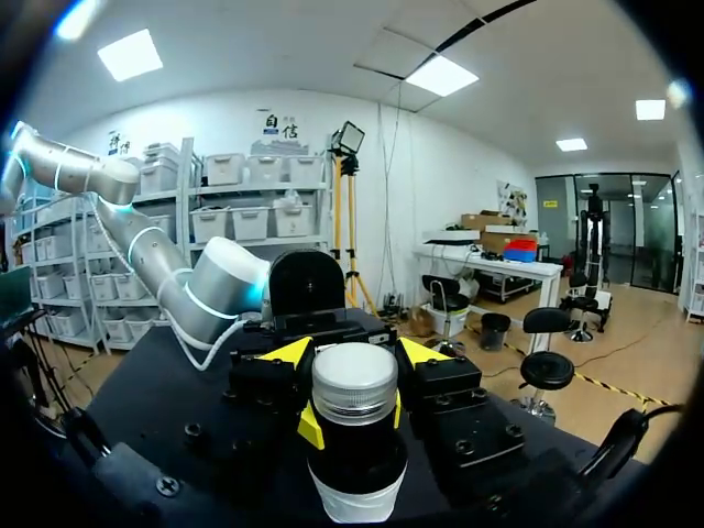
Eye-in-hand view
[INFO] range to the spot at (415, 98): 6.8 ft
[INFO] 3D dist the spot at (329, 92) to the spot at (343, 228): 5.0 ft
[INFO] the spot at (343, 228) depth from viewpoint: 7.1 ft
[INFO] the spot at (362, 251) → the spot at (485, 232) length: 5.2 ft
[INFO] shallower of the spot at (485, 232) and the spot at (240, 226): the spot at (240, 226)
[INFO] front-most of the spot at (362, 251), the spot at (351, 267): the spot at (351, 267)
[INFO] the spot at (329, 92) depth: 6.6 ft
